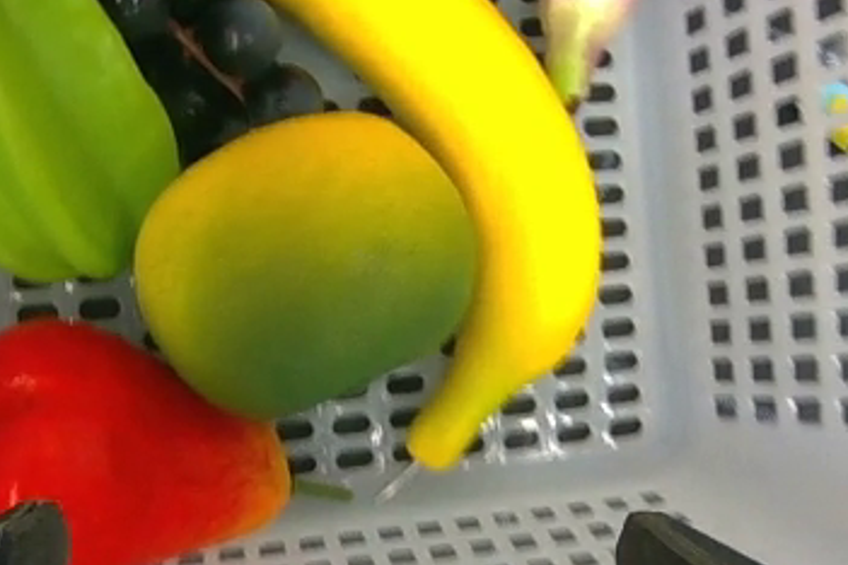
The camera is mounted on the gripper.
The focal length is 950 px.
Q1. Between the white slotted basket at (x=798, y=196) and the green-yellow mango at (x=303, y=257), which object is the closer one to the gripper's fingertips?
a: the green-yellow mango b: the white slotted basket
A1. a

Q2. Given a maximum fingertip travel of 5 centimeters, is the yellow banana at (x=433, y=100) within reach of the gripper?
a: No b: Yes
A2. a

